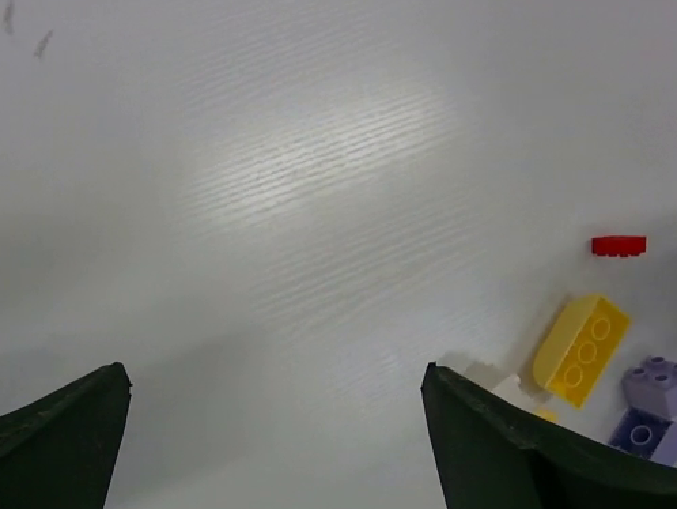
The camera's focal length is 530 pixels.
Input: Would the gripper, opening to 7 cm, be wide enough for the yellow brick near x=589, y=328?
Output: Yep
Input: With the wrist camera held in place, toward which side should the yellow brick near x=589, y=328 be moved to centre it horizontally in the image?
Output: left
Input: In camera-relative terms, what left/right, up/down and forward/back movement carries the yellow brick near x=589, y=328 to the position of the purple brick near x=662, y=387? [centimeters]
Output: right by 5.4 / down by 3.6 / forward by 1.5
